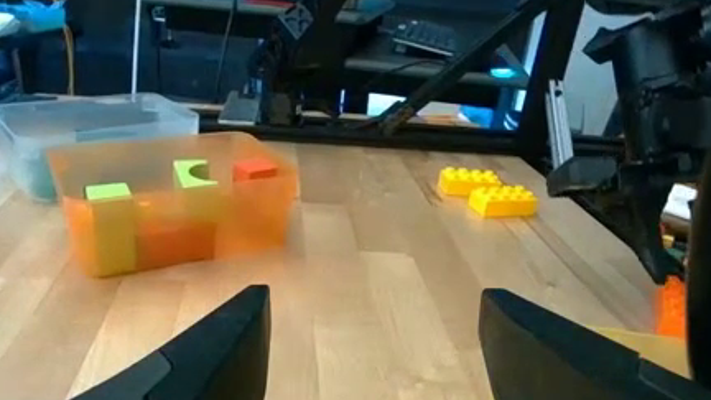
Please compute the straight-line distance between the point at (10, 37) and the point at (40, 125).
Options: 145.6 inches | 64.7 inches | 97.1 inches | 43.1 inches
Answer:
64.7 inches
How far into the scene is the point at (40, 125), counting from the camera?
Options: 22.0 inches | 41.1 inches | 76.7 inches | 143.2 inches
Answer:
22.0 inches
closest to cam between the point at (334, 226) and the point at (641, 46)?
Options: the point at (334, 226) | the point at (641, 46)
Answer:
the point at (641, 46)
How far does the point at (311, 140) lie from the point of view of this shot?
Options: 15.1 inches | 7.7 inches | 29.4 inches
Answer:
29.4 inches
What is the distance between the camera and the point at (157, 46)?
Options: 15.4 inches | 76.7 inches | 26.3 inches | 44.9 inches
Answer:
44.9 inches
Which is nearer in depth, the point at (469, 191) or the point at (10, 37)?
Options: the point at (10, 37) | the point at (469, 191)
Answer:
the point at (469, 191)
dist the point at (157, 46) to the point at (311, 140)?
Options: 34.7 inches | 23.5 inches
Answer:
23.5 inches
